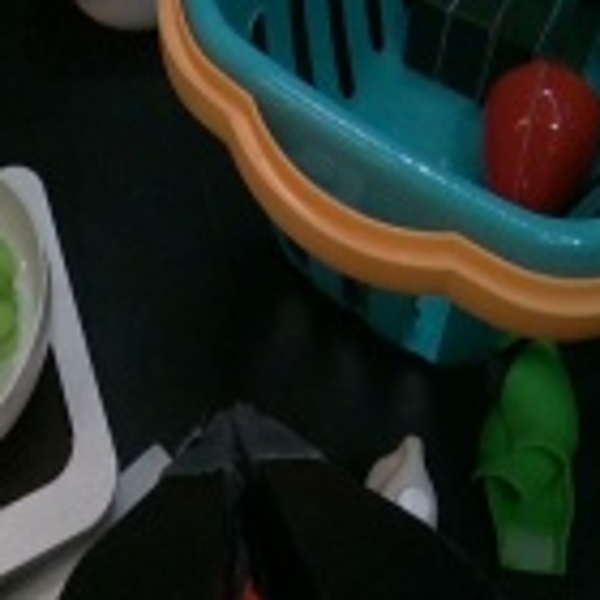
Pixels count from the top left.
Depth of the spot at pixel [165, 370] from the viewer?
[a] 19.7 in [b] 12.4 in
b
How far off is the spot at pixel [10, 319] from the spot at pixel [237, 392]?
[a] 0.9 in [b] 4.1 in [c] 2.0 in
b
Is the spot at pixel [255, 443] further away from the camera than the spot at pixel [237, 392]?
[a] No [b] Yes
a
I'd like to know which is nearer the camera: the spot at pixel [10, 319] or the spot at pixel [2, 117].
[a] the spot at pixel [2, 117] [b] the spot at pixel [10, 319]
b
Looking at this photo, what's the depth of the spot at pixel [473, 242]?
[a] 1.7 in [b] 17.7 in [c] 8.1 in [d] 3.7 in
c
Can you measure the spot at pixel [255, 443] to the spot at pixel [2, 117]?
[a] 12.8 in [b] 23.3 in [c] 7.1 in [d] 42.1 in
a
The spot at pixel [100, 340]: more than 10 in from the lens or not?
[a] No [b] Yes
b
Compute the norm of the vector from the spot at pixel [165, 370] to the spot at pixel [473, 242].
[a] 2.9 in [b] 6.4 in
b
